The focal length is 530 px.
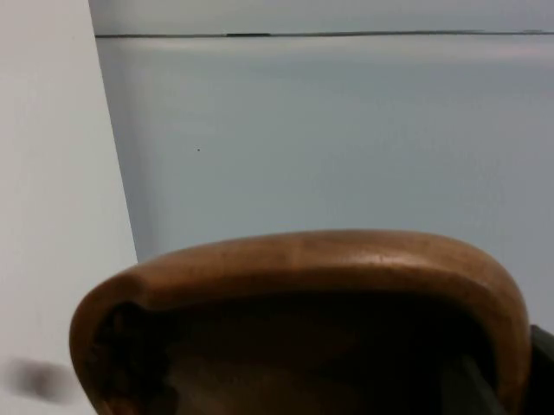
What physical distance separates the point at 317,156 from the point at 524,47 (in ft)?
0.691

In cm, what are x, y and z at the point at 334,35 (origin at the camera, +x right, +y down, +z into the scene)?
(5.5, -17.6, 49.6)

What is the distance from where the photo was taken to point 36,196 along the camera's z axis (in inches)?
17.67

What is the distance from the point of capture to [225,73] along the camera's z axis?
0.505 metres

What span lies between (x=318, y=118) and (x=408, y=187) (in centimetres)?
12.1

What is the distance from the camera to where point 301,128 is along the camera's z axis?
519 millimetres

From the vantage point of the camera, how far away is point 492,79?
496 mm

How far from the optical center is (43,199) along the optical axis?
0.457 meters

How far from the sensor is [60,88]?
1.524 ft

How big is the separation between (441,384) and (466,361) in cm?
1.0

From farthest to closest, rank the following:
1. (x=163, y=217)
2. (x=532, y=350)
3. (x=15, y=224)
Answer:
(x=163, y=217), (x=15, y=224), (x=532, y=350)

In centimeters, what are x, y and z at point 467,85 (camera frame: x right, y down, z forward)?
(18.0, -12.9, 49.9)

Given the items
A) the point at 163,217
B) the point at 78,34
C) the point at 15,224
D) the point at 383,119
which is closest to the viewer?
the point at 15,224

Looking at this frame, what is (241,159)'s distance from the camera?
0.542 meters

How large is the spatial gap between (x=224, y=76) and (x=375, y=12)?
0.494ft

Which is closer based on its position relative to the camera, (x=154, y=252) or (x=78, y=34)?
(x=78, y=34)

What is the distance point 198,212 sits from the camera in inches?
23.09

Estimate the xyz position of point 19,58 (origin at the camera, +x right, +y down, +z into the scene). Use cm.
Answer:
(-20.1, -12.9, 41.8)

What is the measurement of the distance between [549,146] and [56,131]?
45.9 centimetres

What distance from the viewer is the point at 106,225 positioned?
0.543 m

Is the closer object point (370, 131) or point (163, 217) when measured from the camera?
point (370, 131)
